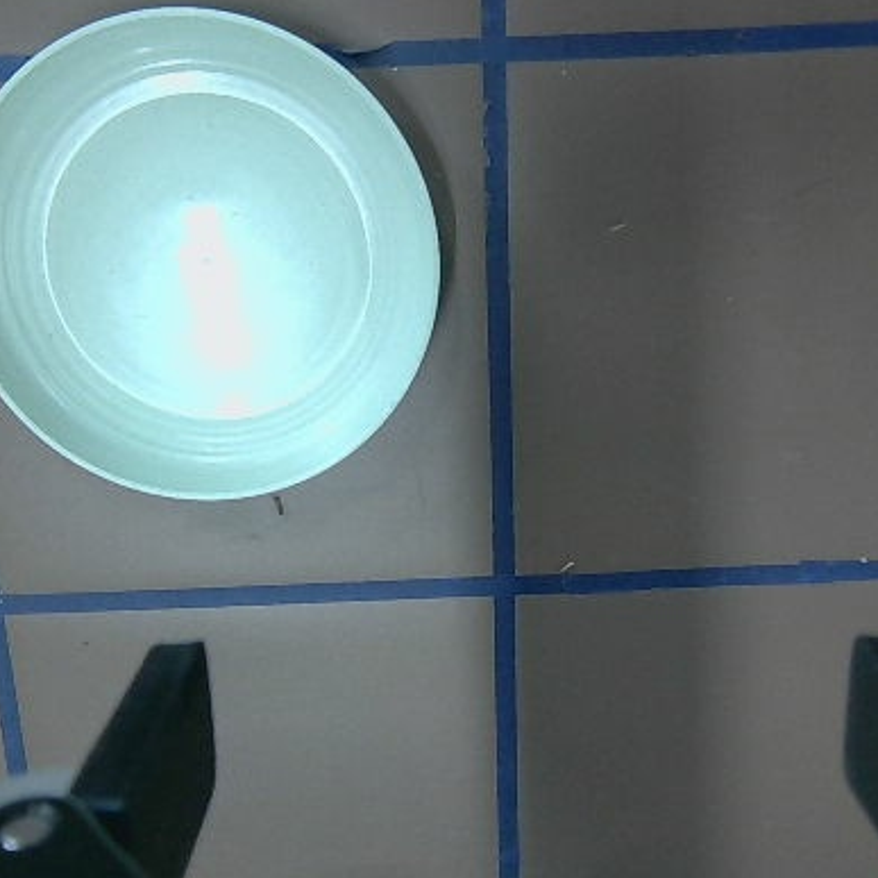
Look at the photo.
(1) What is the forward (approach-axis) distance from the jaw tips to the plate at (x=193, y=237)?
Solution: 0.295 meters
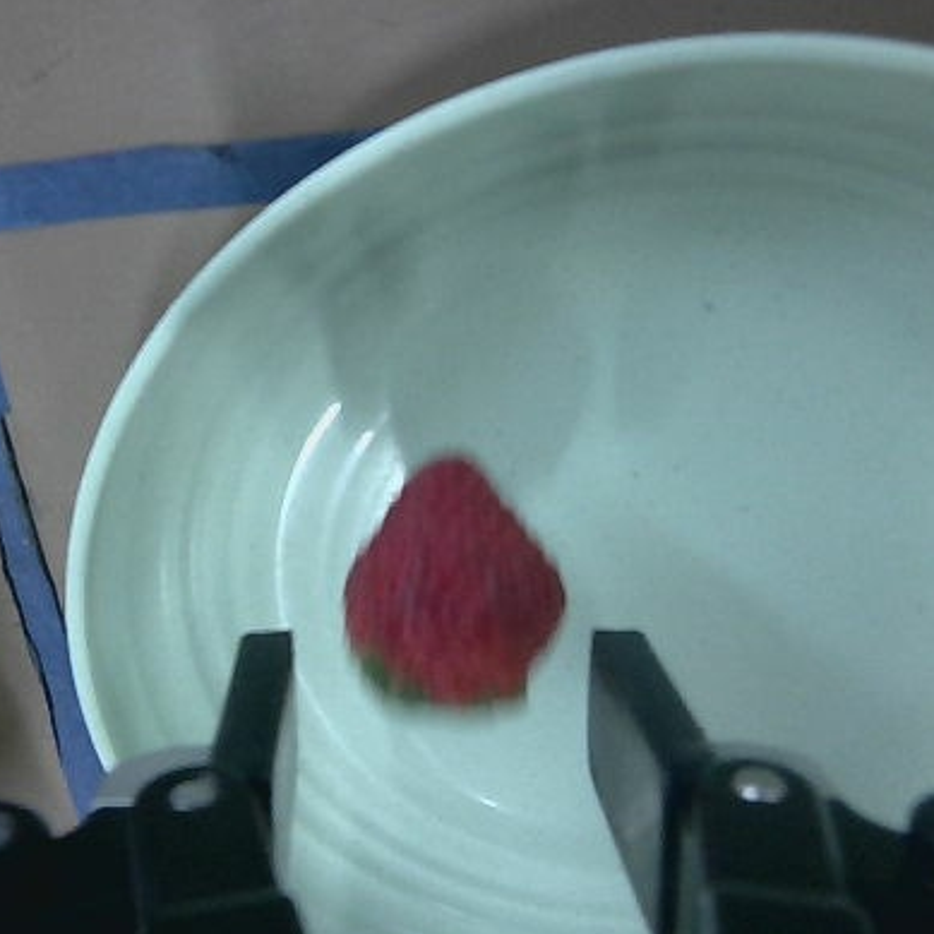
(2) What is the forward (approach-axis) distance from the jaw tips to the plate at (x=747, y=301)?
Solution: 0.017 meters
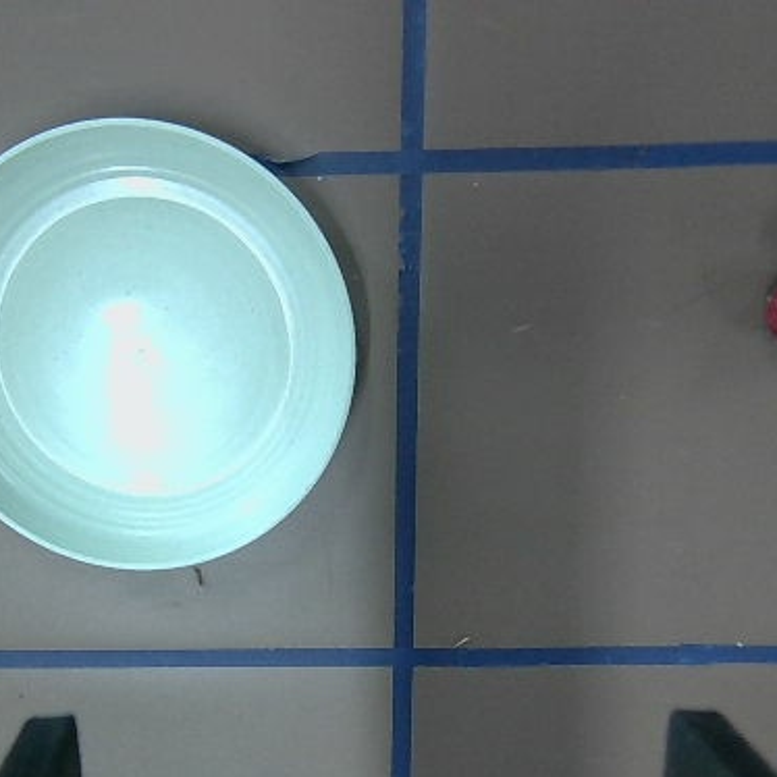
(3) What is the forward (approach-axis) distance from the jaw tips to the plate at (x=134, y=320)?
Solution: 0.297 meters
